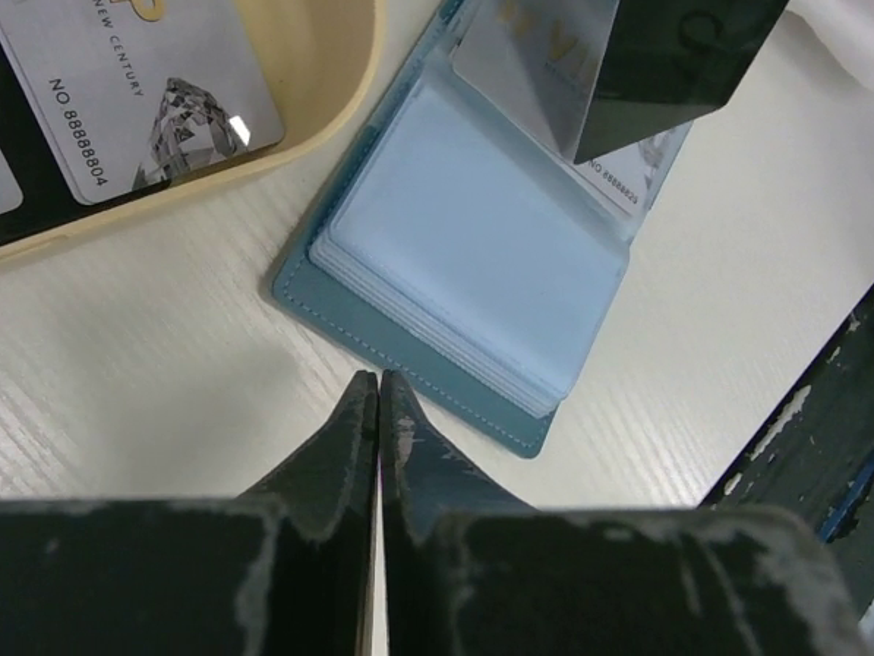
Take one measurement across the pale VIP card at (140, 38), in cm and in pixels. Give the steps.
True span ≈ 5.5 cm
Endpoints: (24, 85), (233, 2)
Span in pixels = √((233 - 24)² + (85 - 2)²) = 225 px
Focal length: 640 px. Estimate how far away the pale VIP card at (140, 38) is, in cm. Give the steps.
Distance from the camera = focal length · true span / span in pixels = 640 · 5.5 / 225 = 15.6 cm
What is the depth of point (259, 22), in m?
0.166
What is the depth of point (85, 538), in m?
0.033
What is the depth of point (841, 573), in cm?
28.5
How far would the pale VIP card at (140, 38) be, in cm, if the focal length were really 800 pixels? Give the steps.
Distance from the camera = focal length · true span / span in pixels = 800 · 5.5 / 225 = 19.6 cm
